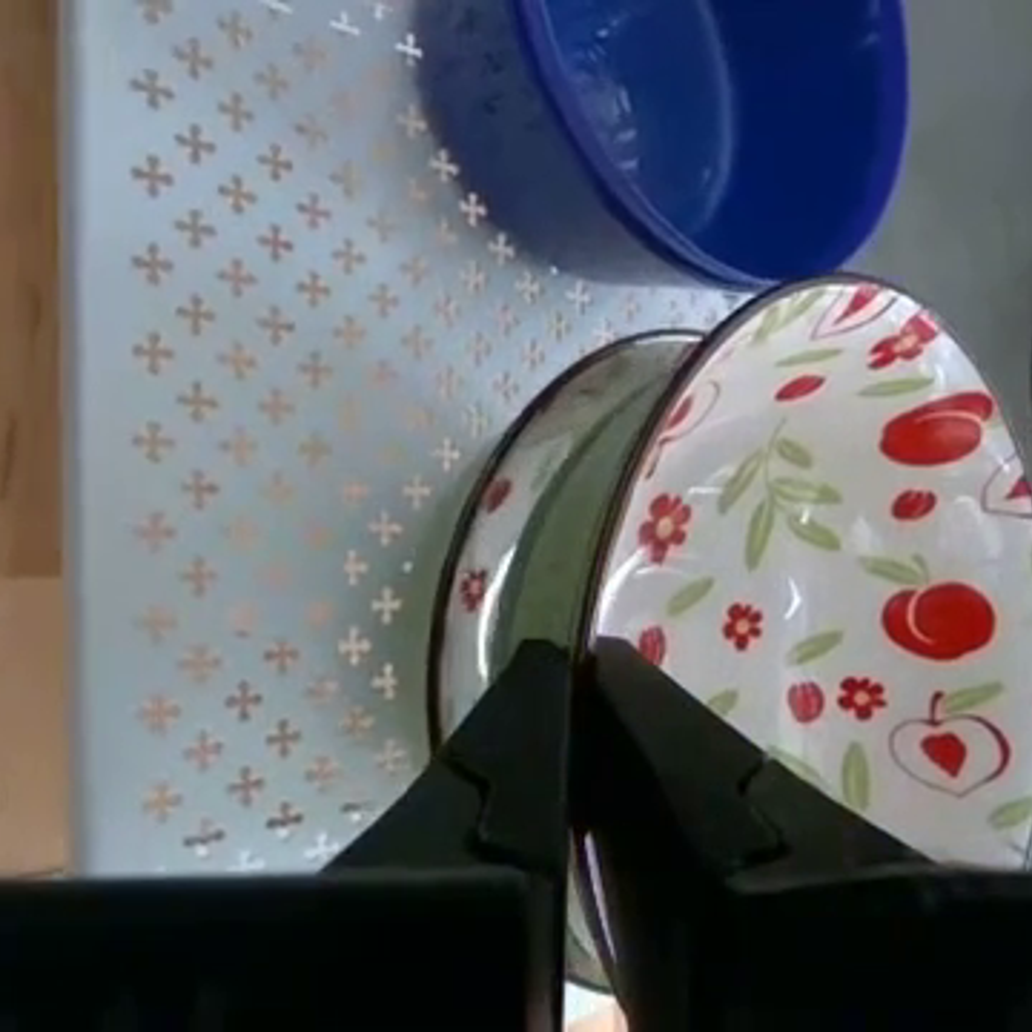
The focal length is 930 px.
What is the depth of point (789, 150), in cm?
23.2
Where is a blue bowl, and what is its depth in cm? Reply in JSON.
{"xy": [669, 130], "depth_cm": 23.4}
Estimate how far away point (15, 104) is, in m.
0.279
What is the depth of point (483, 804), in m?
0.066
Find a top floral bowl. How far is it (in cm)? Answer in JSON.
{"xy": [815, 563], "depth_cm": 17.8}
